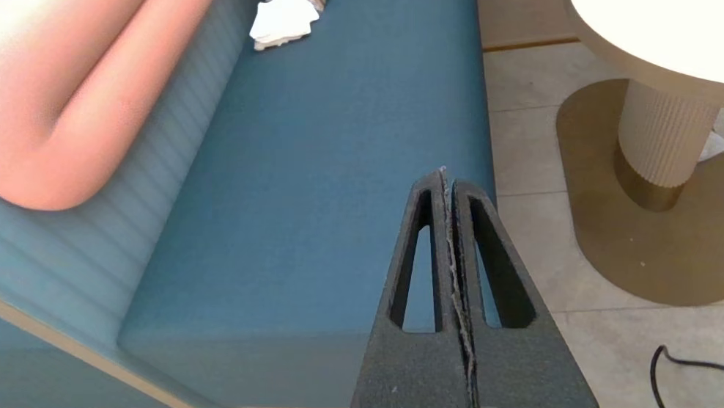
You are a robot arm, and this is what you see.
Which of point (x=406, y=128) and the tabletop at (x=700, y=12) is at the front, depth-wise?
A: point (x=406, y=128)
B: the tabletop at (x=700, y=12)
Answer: B: the tabletop at (x=700, y=12)
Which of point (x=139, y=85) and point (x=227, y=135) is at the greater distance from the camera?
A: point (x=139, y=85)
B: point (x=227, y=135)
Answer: B: point (x=227, y=135)
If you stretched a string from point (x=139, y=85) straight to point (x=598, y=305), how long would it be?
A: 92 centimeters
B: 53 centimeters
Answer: A: 92 centimeters
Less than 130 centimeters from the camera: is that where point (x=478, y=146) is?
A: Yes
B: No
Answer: A: Yes
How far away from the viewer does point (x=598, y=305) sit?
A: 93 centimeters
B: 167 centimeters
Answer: A: 93 centimeters
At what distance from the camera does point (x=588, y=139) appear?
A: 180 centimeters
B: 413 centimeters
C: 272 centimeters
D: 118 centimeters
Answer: D: 118 centimeters
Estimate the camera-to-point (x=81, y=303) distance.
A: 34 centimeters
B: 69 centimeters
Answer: B: 69 centimeters
